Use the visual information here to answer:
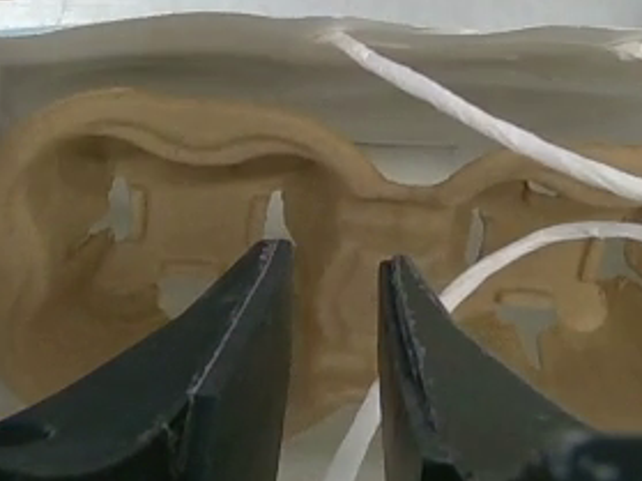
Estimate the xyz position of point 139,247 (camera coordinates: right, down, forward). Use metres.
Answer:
(-0.056, 0.002, 0.283)

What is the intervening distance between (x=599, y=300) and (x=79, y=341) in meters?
0.166

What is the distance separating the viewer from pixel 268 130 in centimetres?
22.3

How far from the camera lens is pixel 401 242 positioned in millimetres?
243

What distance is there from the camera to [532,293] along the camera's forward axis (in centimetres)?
30.2

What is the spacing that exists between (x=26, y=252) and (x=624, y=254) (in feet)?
0.595

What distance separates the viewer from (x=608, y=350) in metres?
0.295

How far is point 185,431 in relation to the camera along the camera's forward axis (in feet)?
0.260

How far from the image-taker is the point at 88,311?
0.903 feet

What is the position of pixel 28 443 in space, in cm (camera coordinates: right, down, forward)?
(-2.3, 1.6, 7.3)

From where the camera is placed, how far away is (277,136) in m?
0.224

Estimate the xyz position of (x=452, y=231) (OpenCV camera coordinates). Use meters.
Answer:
(0.036, -0.003, 0.246)

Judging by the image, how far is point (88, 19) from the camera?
0.426m

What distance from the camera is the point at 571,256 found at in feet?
1.005
